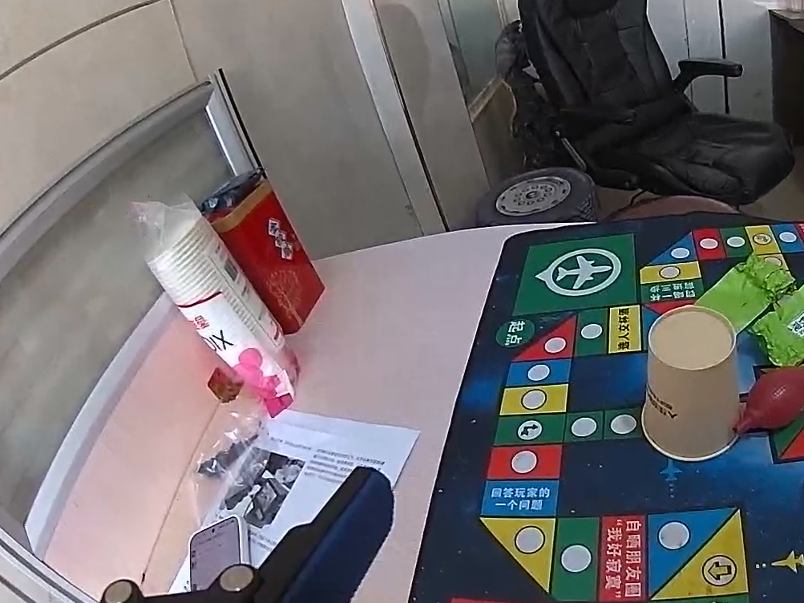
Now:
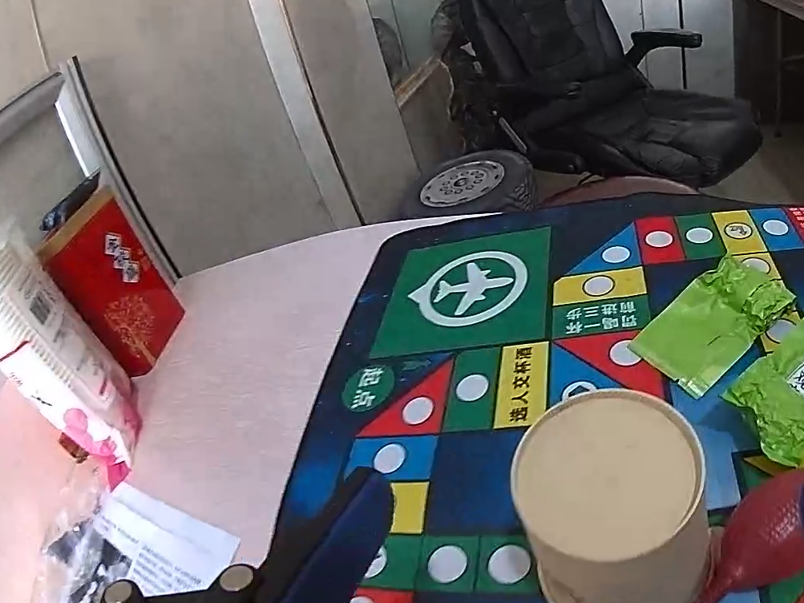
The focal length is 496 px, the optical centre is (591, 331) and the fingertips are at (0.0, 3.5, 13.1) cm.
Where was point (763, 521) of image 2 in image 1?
[771, 390]
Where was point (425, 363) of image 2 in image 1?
[555, 318]
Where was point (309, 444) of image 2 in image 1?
[474, 368]
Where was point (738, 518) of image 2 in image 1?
[756, 388]
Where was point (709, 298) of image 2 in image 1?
[741, 280]
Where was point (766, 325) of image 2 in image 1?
[776, 296]
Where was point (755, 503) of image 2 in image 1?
[766, 381]
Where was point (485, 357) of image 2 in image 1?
[598, 314]
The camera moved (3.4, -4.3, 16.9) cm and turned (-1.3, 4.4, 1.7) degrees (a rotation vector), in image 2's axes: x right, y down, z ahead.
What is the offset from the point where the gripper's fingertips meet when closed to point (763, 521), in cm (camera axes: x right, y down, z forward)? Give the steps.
In image 1: (771, 390)
Lens distortion: too large to triangulate
Estimated depth ~ 16.8 cm
Right of the camera ~ 6.4 cm
Down from the camera ~ 7.1 cm
Offset = (right, down, depth) - fingertips = (6.4, 7.1, 16.8) - (0.0, 3.5, 13.1) = (6.4, 3.6, 3.7) cm
Between the fingers? no
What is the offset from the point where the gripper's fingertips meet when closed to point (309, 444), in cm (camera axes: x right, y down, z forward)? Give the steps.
In image 1: (474, 368)
Lens distortion: too large to triangulate
Estimated depth ~ 26.3 cm
Right of the camera ~ -17.3 cm
Down from the camera ~ 7.0 cm
Offset = (right, down, depth) - fingertips = (-17.3, 7.0, 26.3) - (0.0, 3.5, 13.1) = (-17.3, 3.5, 13.2) cm
Between the fingers? no
